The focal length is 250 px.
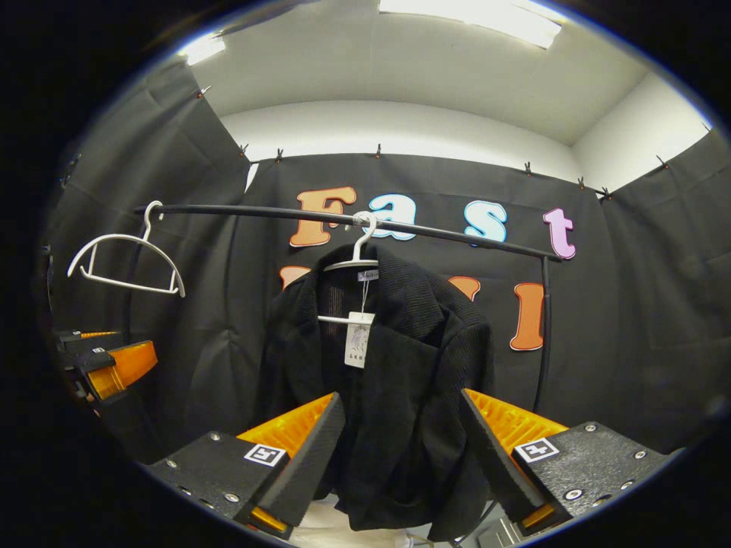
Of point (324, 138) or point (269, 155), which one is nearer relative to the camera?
point (269, 155)

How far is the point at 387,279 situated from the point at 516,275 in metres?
0.81

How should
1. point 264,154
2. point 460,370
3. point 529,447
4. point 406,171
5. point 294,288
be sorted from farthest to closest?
point 264,154 > point 406,171 > point 294,288 > point 460,370 > point 529,447

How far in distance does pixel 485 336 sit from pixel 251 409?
1.14 m

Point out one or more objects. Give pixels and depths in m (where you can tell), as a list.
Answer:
- black metal rail (439, 233): 0.426 m
- white plastic hanger (356, 262)
- white paper tag (358, 348): 0.357 m
- black knitted jacket (394, 365): 0.272 m

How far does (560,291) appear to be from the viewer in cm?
82.2

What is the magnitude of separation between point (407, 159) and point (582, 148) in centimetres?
229.6

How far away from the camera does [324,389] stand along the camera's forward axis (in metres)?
0.35

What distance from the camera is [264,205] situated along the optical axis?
3.835ft

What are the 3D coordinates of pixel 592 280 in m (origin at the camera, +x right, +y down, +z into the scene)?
(1.085, 0.027, 0.796)

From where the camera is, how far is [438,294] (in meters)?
0.29

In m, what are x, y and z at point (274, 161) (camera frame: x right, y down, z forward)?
(-0.575, -0.769, 1.274)

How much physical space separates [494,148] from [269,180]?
1.77 metres

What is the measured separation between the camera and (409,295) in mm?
295

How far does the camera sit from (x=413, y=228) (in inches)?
16.60

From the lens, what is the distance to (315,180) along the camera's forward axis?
1166 mm

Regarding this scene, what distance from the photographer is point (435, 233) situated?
1.396 ft

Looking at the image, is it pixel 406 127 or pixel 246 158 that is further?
pixel 406 127
